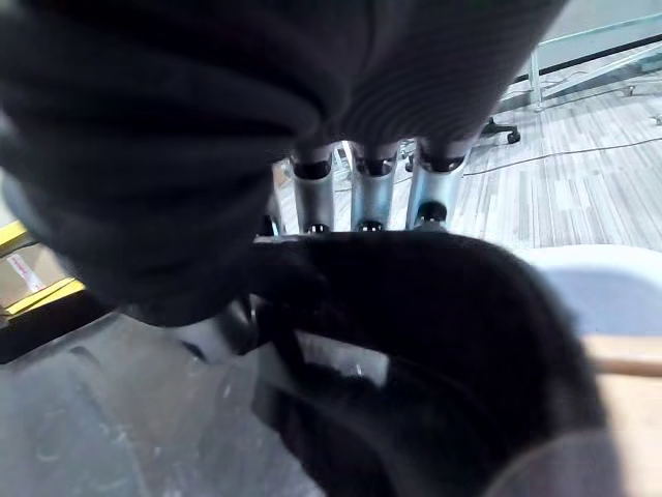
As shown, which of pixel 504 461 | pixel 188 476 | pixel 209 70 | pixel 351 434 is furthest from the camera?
pixel 188 476

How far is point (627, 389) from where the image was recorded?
0.072 meters

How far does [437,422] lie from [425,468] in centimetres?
1.2

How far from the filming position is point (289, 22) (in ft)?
0.157

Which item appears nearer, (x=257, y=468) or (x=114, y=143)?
(x=114, y=143)

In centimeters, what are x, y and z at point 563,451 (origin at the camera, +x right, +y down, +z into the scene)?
(4.8, 3.6, 6.4)

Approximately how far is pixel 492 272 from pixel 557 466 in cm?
4.3

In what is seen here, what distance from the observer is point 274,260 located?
112 millimetres

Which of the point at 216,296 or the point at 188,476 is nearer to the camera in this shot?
the point at 216,296

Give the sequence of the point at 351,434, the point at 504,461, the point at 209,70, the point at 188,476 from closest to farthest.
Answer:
the point at 209,70, the point at 504,461, the point at 351,434, the point at 188,476

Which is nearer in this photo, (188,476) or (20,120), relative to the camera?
(20,120)

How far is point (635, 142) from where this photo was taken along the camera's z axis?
1.081 m

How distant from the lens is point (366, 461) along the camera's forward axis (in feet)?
0.309

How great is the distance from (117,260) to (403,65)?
0.228 ft

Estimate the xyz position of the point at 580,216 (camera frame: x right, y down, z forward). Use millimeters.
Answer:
(699, -129, 860)

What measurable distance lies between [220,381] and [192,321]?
0.043m

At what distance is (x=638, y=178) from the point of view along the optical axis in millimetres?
905

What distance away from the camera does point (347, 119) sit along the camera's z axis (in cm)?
7.7

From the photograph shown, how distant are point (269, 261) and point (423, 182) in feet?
0.200

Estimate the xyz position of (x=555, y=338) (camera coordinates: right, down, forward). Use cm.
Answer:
(5.5, 1.6, 7.5)

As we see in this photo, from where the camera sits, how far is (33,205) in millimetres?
61

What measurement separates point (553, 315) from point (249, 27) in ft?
0.277

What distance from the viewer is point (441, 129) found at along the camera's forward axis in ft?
0.272
